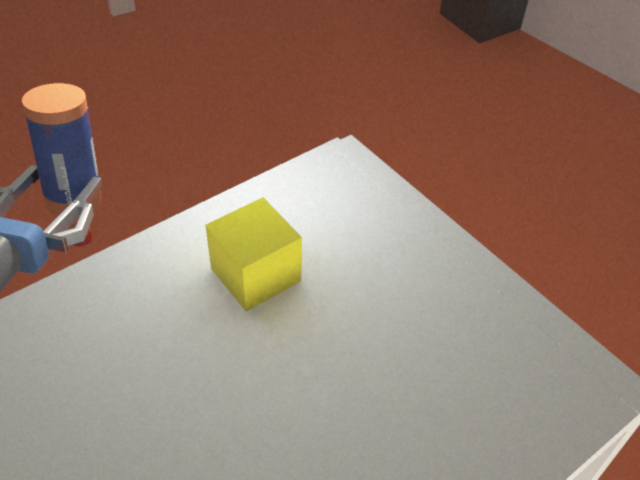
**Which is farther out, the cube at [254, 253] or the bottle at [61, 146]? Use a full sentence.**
Measured from the camera, the farther of the cube at [254, 253] and the bottle at [61, 146] is the bottle.

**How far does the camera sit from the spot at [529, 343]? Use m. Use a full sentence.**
As far as I can tell, the spot at [529, 343] is 0.372 m from the camera.

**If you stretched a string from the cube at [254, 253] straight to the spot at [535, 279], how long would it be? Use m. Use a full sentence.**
The vector from the cube at [254, 253] to the spot at [535, 279] has a length of 1.853 m.

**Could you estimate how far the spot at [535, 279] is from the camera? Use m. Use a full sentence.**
Looking through the camera, the spot at [535, 279] is about 2.087 m away.

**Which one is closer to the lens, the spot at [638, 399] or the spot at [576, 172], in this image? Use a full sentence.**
Out of the spot at [638, 399] and the spot at [576, 172], closest to the camera is the spot at [638, 399].

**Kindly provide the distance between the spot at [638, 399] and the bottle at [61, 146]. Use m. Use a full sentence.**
The vector from the spot at [638, 399] to the bottle at [61, 146] has a length of 0.685 m.

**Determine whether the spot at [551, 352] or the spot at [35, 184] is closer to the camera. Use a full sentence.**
Of the spot at [551, 352] and the spot at [35, 184], the camera is closer to the spot at [551, 352].

